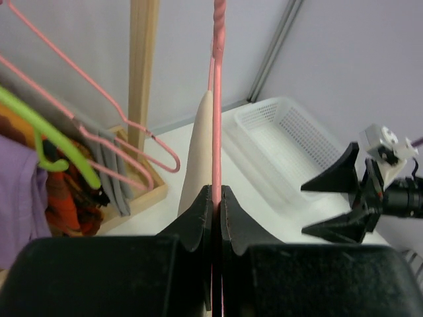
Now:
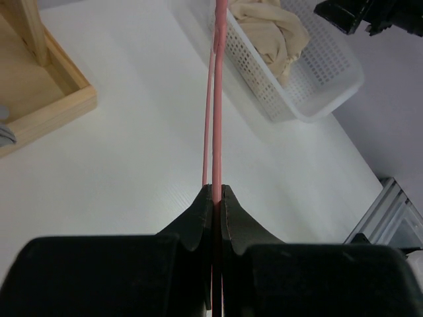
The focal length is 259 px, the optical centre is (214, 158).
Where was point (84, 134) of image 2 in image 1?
[159, 214]
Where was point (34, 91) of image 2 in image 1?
[132, 188]
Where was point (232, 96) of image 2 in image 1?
[257, 186]
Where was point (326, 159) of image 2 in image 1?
hidden
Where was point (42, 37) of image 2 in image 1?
[142, 158]
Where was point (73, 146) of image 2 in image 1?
[152, 222]
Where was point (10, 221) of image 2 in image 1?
hidden
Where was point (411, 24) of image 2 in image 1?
moved
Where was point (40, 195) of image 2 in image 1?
hidden
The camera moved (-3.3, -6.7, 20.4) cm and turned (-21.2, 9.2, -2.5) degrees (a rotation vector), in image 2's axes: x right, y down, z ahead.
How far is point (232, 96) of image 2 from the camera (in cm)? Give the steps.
In image 1: (257, 186)
Lens distortion: small
With the camera's turn undone = (257, 186) rotated by (21.2, -9.2, 2.5) degrees = (216, 90)
Disparity in x = 216 - 232 = -16 px
Pixels from centre = 216 - 214 = 2 px
Depth = (focal length · move right - pixels from centre · move ahead) / disparity = (259 · (-3.3) - 2 · 20.4) / (-16) = (-854.7 - 40.8) / (-16) = -895.5 / (-16) = 56.0 cm
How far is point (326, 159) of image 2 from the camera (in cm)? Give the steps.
In image 1: hidden, so can't triangulate
Estimated depth ≈ 61.3 cm
